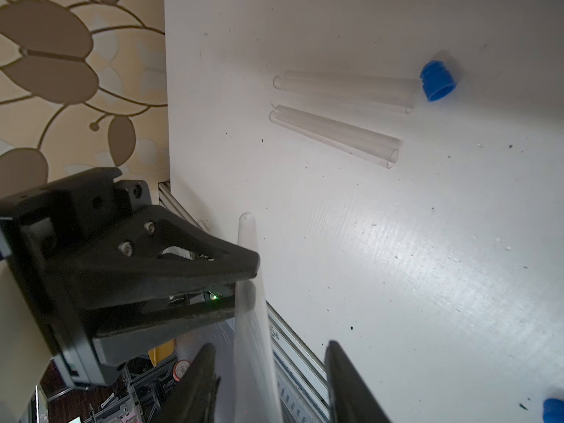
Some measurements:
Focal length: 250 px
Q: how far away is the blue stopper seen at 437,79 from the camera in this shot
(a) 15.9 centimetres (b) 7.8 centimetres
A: a
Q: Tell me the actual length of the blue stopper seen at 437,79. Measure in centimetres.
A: 2.3 centimetres.
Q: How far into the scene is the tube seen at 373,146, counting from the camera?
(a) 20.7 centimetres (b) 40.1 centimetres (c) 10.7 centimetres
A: a
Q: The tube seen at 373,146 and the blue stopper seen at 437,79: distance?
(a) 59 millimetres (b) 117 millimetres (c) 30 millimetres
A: a
